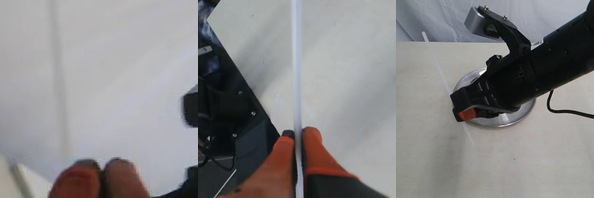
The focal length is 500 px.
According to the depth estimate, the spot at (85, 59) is 4 feet from the camera.
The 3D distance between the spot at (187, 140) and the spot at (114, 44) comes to 2 feet.
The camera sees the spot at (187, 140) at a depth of 6 feet.
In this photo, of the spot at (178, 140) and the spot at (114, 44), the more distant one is the spot at (178, 140).
